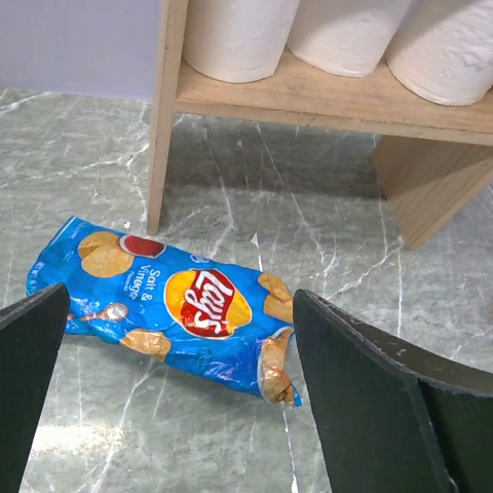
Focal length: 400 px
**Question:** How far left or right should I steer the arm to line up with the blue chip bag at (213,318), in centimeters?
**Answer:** right 2.3

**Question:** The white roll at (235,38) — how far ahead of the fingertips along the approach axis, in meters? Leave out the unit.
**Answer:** 0.294

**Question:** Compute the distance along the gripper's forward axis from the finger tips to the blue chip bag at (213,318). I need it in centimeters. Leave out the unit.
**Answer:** 12.3

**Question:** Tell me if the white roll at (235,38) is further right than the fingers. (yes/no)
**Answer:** yes

